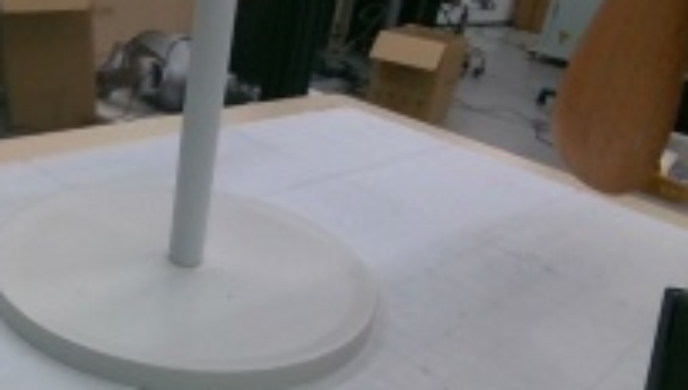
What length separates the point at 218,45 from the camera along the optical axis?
1.151 ft

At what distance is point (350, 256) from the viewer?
44.8cm

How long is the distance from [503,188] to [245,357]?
0.40 m

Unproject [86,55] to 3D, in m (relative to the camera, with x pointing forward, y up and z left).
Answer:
(2.346, 0.454, 0.840)

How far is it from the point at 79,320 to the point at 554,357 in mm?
248

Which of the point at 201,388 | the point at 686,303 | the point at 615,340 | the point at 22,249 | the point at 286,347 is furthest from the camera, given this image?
the point at 615,340

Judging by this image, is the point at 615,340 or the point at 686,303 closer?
the point at 686,303

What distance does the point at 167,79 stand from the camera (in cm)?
264.5

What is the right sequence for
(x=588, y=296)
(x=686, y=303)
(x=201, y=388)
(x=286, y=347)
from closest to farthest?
1. (x=686, y=303)
2. (x=201, y=388)
3. (x=286, y=347)
4. (x=588, y=296)

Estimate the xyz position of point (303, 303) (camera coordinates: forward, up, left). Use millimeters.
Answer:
(383, -57, 22)

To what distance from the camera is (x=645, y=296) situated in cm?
51.2

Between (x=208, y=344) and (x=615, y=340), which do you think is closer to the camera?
(x=208, y=344)

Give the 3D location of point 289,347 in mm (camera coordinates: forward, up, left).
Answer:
(341, -71, 26)

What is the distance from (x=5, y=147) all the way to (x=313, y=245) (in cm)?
25.9

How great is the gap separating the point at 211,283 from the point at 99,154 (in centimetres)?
22.6

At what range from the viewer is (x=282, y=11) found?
2121mm

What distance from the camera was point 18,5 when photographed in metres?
2.13

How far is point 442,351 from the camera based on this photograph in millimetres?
389

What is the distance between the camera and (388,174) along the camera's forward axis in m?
0.64

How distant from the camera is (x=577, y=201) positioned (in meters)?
0.68

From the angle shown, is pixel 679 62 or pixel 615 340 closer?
pixel 679 62

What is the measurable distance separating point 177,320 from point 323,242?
0.14 m

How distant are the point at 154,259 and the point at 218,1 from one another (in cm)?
13.9
